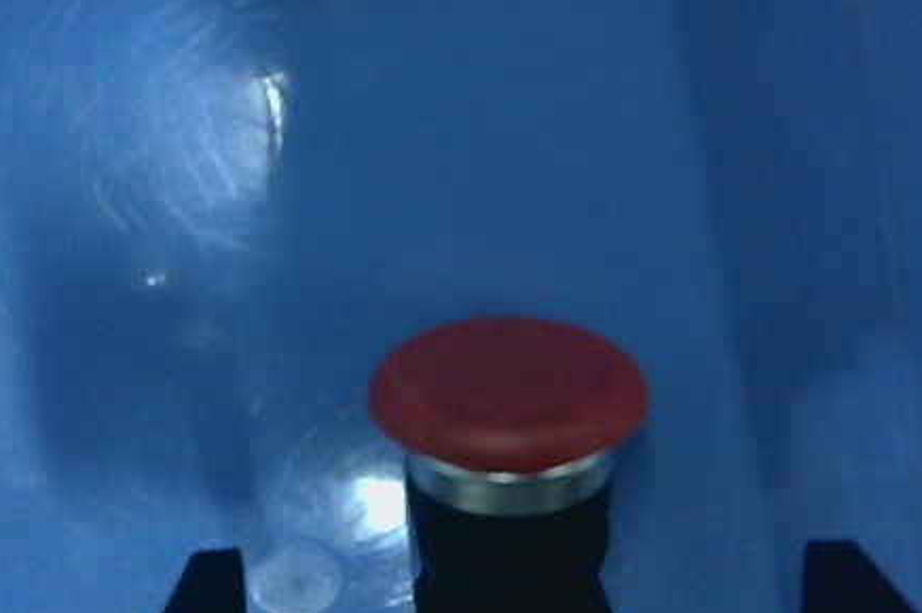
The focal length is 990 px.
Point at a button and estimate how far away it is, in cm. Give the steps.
Position in the image: (510, 392)
Opposite edges: (371, 387), (646, 401)
Span in pixels = sqrt((646 - 371)**2 + (401 - 387)**2) = 275 px
Real span ~ 4.1 cm
Depth = focal length * real span / span in pixels = 990 * 4.1 / 275 = 14.8 cm
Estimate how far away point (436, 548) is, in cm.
14.0
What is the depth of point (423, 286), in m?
0.170
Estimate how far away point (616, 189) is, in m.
0.166
